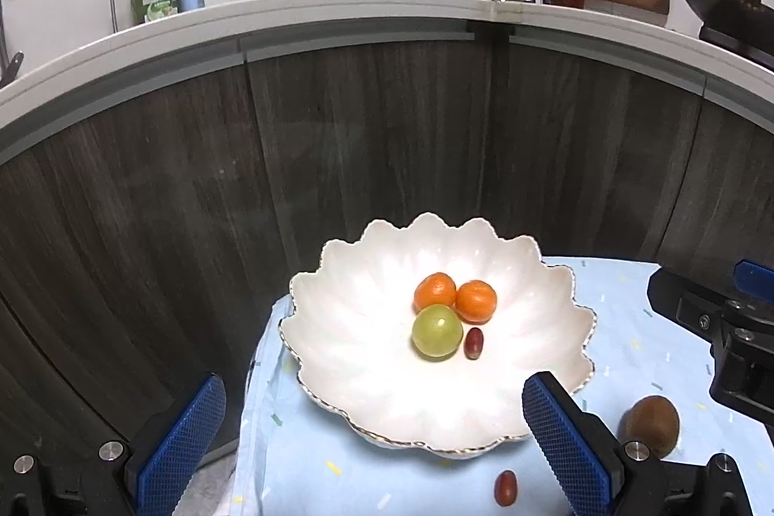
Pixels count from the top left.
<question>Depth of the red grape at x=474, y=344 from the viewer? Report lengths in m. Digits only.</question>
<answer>0.334</answer>
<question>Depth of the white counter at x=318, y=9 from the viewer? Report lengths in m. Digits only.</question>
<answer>0.341</answer>
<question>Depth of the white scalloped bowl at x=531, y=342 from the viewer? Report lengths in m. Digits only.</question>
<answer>0.340</answer>
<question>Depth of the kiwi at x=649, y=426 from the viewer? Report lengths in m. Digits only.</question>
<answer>0.220</answer>
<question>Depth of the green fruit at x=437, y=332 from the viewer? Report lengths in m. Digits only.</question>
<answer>0.318</answer>
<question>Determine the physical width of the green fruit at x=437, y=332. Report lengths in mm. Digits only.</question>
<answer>47</answer>
